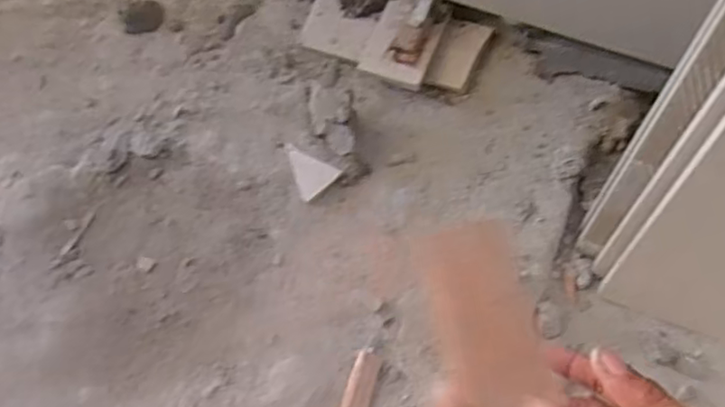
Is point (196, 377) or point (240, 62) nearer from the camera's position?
point (196, 377)

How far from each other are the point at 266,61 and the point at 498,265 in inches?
10.75

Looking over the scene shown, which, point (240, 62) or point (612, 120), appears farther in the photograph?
point (240, 62)

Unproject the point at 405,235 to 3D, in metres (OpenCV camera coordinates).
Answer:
(0.035, 0.025, 0.504)

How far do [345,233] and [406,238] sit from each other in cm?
4.9

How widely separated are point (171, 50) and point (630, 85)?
0.404 m

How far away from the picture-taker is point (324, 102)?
0.526 metres

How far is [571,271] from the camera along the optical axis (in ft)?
1.630

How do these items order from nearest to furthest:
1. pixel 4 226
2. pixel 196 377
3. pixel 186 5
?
pixel 196 377 → pixel 4 226 → pixel 186 5

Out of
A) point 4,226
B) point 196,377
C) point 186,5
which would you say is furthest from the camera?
point 186,5

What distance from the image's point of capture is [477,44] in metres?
0.539

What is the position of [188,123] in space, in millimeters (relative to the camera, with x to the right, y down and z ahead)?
(-152, -70, 558)

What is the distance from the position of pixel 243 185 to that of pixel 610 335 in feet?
1.048

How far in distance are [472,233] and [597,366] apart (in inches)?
8.36

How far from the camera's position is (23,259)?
1.730ft

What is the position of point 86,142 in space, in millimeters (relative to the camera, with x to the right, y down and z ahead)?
(-239, -53, 556)

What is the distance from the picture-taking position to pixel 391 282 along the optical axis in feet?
1.610

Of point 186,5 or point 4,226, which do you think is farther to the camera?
point 186,5

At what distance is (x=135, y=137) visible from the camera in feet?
1.815

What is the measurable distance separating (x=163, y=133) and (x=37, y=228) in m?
0.128

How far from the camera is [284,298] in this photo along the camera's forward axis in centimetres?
49.6

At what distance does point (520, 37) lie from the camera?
0.536 meters

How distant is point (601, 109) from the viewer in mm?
519
